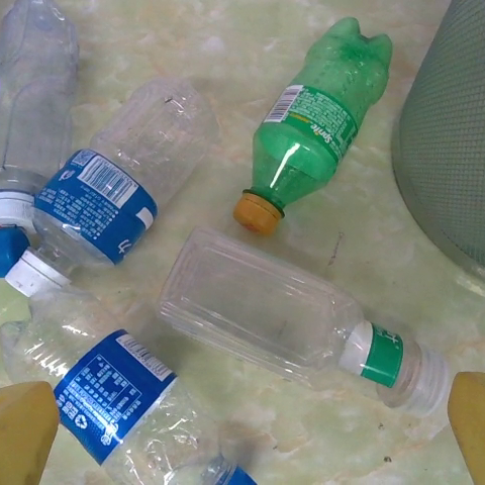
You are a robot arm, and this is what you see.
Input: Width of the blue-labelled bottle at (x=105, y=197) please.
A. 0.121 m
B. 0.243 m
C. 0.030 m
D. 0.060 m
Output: D. 0.060 m
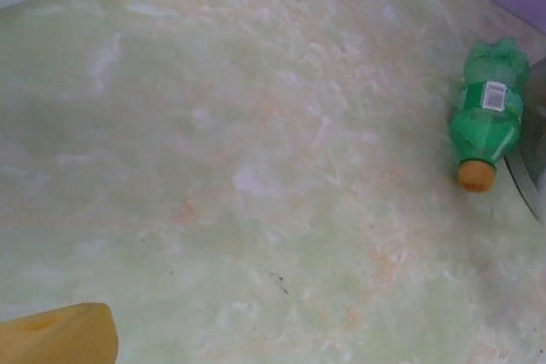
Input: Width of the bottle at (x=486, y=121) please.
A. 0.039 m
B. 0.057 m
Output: B. 0.057 m
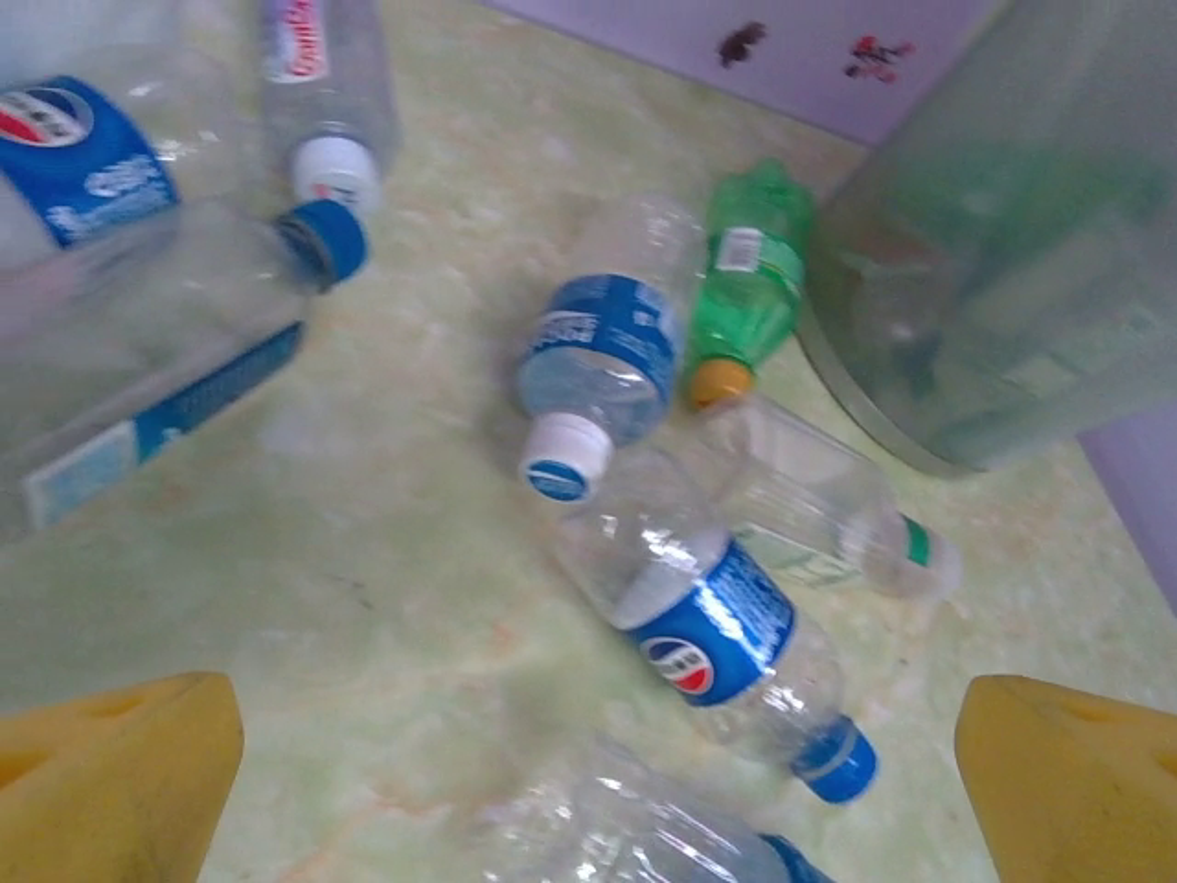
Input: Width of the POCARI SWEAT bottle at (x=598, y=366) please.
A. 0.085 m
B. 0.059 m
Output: B. 0.059 m
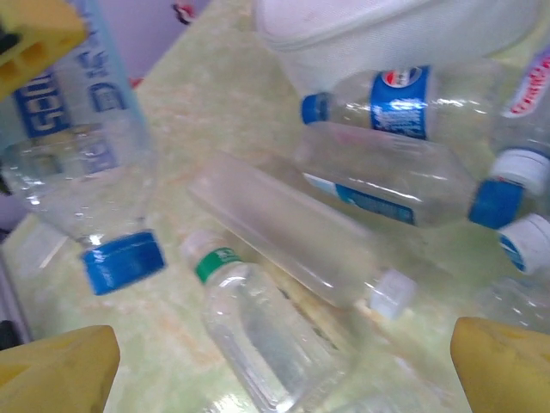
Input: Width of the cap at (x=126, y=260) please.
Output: 0.019 m
